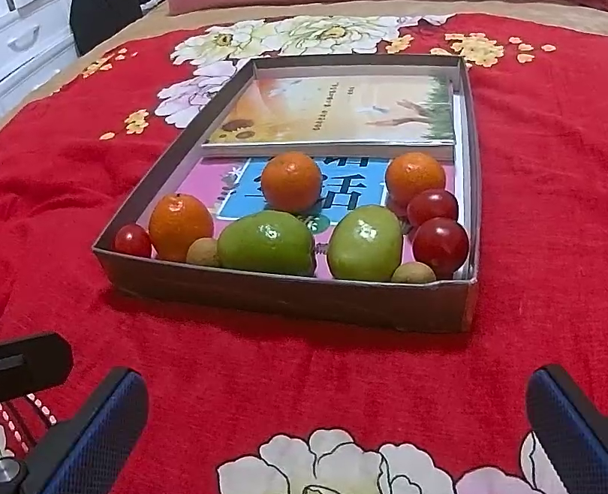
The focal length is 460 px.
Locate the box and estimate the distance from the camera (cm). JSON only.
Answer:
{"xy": [286, 293], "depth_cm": 23.4}

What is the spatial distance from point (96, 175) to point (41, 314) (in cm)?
17.3

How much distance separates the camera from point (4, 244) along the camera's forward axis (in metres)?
0.343

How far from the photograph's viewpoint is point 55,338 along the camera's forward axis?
140mm

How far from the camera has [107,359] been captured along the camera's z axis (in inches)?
9.69

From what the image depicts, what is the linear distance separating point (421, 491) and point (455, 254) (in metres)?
0.122

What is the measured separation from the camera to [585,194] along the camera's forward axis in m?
0.271

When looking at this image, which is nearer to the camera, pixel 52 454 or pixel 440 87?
pixel 52 454

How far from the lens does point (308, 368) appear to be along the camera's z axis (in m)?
0.227

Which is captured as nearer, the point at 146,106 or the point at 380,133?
the point at 380,133

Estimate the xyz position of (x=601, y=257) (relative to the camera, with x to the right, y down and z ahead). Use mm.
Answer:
(175, 7, 231)

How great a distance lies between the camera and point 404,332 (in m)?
0.230

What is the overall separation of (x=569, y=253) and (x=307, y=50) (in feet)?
1.318

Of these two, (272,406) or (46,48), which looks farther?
(46,48)

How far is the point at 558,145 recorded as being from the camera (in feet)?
1.022

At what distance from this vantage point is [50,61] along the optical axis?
1357 mm

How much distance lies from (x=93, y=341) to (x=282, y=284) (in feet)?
0.417

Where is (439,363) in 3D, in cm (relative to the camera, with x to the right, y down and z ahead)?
(6.5, 5.7, 21.1)
